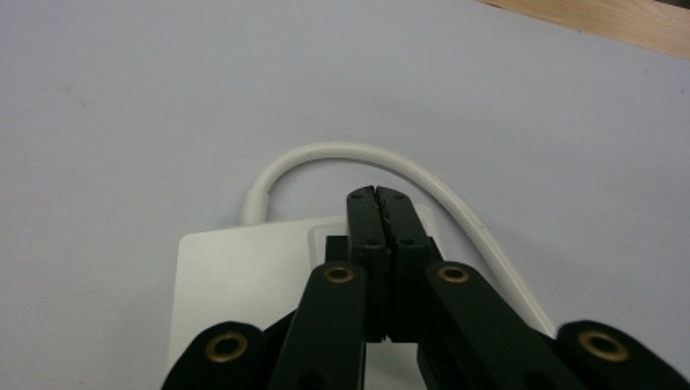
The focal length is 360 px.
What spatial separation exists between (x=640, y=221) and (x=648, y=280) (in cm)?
2.6

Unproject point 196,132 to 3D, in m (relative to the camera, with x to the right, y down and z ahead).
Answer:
(-0.071, -0.030, 0.169)

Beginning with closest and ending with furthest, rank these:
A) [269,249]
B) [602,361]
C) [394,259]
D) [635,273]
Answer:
1. [602,361]
2. [394,259]
3. [269,249]
4. [635,273]

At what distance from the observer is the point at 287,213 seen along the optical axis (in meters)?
0.148

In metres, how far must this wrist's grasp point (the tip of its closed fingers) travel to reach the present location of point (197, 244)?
0.057

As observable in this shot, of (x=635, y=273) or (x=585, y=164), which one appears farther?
(x=585, y=164)

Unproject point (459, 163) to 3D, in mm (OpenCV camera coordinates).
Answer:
(53, -14, 162)

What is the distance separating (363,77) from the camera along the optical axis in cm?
19.0

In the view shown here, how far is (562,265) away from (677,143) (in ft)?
0.320

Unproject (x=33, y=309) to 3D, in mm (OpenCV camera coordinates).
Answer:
(-111, 41, 126)

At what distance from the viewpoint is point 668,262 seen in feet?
0.456

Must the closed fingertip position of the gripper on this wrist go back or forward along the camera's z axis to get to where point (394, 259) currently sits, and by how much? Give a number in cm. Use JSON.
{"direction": "back", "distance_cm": 3.5}

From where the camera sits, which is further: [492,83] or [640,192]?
[492,83]

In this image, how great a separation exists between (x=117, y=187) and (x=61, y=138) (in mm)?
44

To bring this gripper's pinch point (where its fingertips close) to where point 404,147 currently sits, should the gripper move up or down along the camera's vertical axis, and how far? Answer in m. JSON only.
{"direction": "up", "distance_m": 0.029}

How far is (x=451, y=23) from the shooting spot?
0.215 m

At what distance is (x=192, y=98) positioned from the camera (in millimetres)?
180

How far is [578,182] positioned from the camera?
0.517 ft

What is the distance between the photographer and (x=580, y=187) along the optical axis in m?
0.156

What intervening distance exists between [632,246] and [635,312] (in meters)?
0.028

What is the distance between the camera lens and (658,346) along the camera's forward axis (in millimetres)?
123

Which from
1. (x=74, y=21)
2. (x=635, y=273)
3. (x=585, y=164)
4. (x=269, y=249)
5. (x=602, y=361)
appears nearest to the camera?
(x=602, y=361)

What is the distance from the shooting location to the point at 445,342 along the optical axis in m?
0.063

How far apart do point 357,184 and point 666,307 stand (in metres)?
0.125

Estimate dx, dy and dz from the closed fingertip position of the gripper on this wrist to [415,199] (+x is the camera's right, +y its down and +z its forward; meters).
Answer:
(0.022, -0.005, 0.040)

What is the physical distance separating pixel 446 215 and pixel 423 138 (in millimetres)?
41

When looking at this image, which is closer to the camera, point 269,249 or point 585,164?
point 269,249
